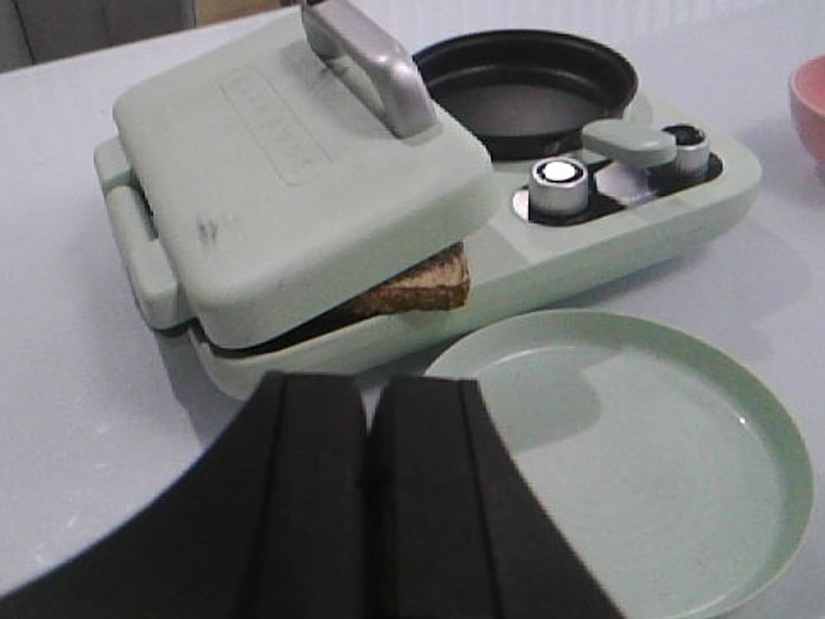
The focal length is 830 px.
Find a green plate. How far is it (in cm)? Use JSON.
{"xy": [662, 456], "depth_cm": 40.2}
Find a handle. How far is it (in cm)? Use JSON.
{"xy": [334, 26], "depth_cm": 46.2}
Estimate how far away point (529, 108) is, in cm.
59.1
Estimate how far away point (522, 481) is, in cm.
9.2
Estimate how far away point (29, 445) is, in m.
0.447
